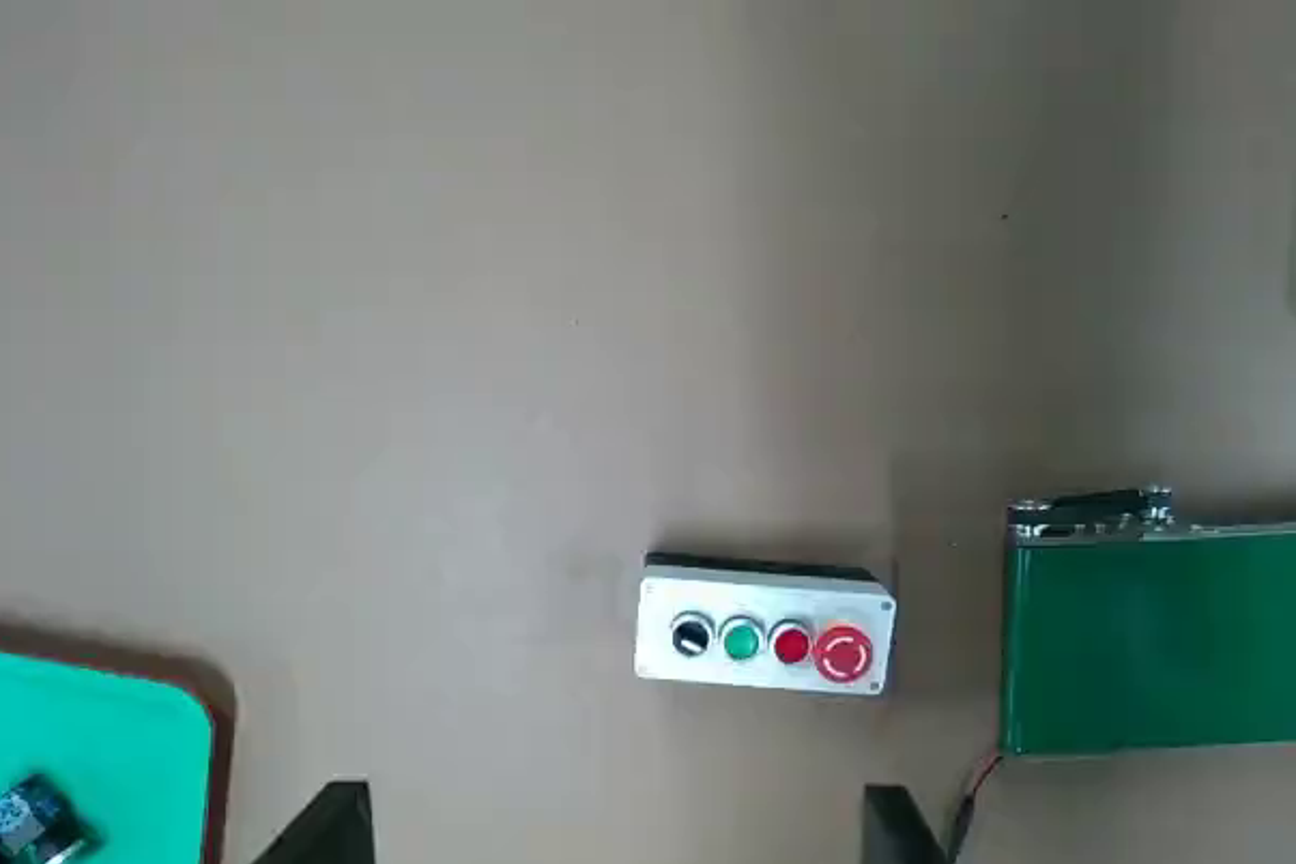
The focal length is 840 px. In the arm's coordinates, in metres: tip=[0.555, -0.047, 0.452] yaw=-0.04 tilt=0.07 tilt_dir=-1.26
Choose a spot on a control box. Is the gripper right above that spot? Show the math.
Control box: at (718, 622)
Spot straight below the gripper: (651, 477)
Offset right in the image ≈ 0.045 m
Offset up in the image ≈ -0.088 m
Image right, in the arm's axes = (cos(yaw), sin(yaw)) = (cos(-0.04), sin(-0.04)) = (0.999, -0.040)
Image up, in the arm's axes = (-sin(yaw), cos(yaw)) = (0.040, 0.999)
Move = offset right * image right + offset up * image up = 0.045 * (0.999, -0.040) + (-0.088) * (0.040, 0.999) = (0.041, -0.090) m
Goal = tip + move = (0.555, -0.047) + (0.041, -0.090) = (0.596, -0.137) m
Distance to move = sqrt(0.041^2 + (-0.090)^2) = 0.099 m
Lined up (within 0.02 m)? 0.099 >= 0.02, so no
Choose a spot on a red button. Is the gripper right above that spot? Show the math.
Red button: at (843, 654)
Spot straight below the gripper: (651, 477)
Offset right in the image ≈ 0.125 m
Offset up in the image ≈ -0.105 m
Image right, in the arm's axes = (cos(yaw), sin(yaw)) = (cos(-0.04), sin(-0.04)) = (0.999, -0.040)
Image up, in the arm's axes = (-sin(yaw), cos(yaw)) = (0.040, 0.999)
Move = offset right * image right + offset up * image up = 0.125 * (0.999, -0.040) + (-0.105) * (0.040, 0.999) = (0.121, -0.110) m
Goal = tip + move = (0.555, -0.047) + (0.121, -0.110) = (0.676, -0.157) m
Distance to move = sqrt(0.121^2 + (-0.110)^2) = 0.164 m
Lined up (within 0.02 m)? 0.164 >= 0.02, so no
